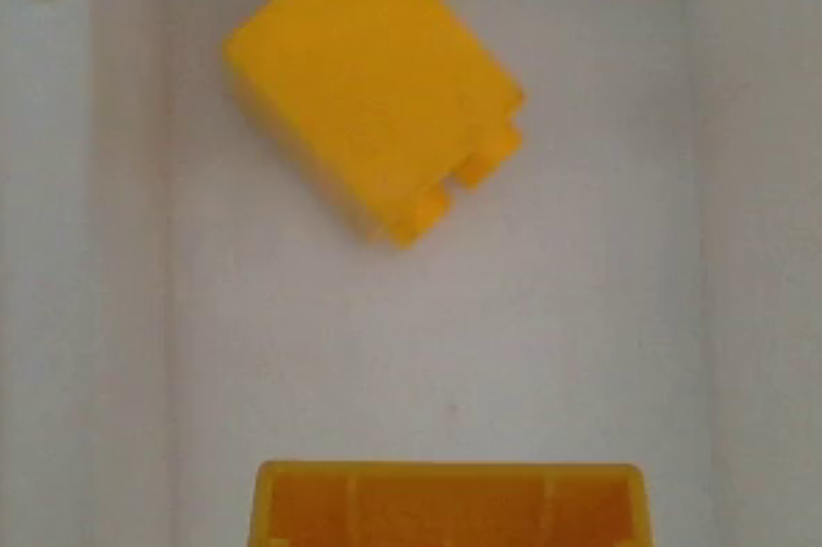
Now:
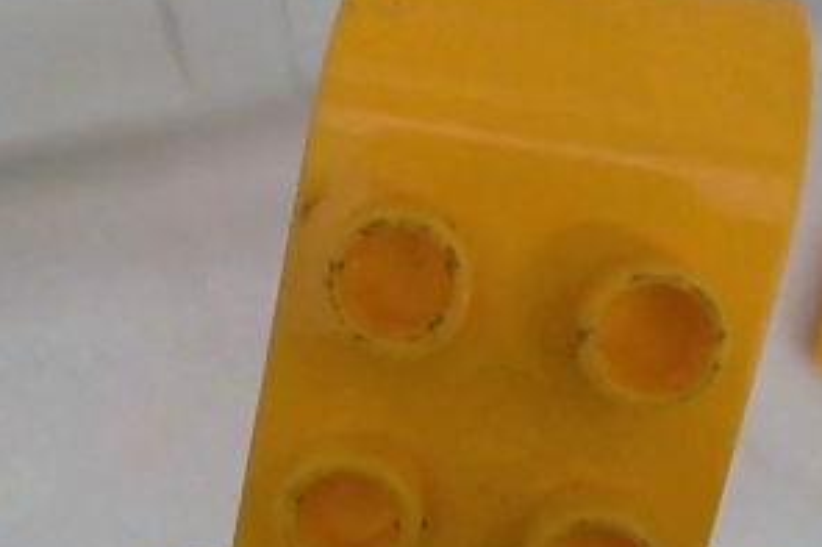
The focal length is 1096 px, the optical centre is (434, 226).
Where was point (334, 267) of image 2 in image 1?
moved
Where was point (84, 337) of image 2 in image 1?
out of view
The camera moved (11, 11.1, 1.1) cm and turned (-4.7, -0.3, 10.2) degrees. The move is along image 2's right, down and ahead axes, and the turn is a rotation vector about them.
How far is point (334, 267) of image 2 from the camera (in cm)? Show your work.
Match in image 1: it moved, so can't triangulate
Depth by eye ≈ 6.8 cm
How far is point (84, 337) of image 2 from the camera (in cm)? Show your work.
Match in image 1: out of view, so can't triangulate
Depth by eye ≈ 19.0 cm
